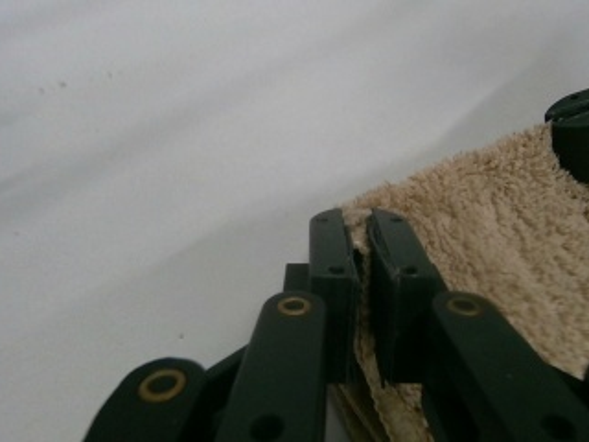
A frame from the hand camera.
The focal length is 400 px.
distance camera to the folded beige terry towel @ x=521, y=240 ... 11.0 centimeters
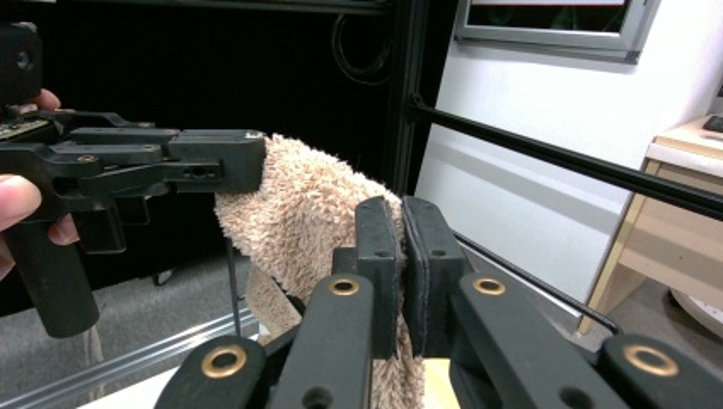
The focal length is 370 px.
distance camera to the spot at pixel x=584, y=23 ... 106.0 centimeters
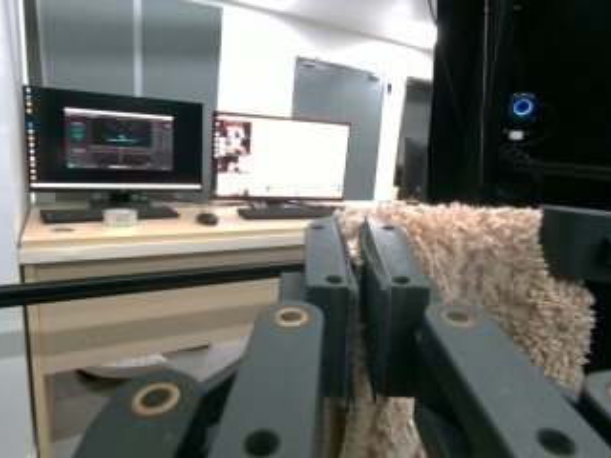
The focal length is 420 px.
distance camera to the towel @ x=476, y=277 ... 13.3 centimeters
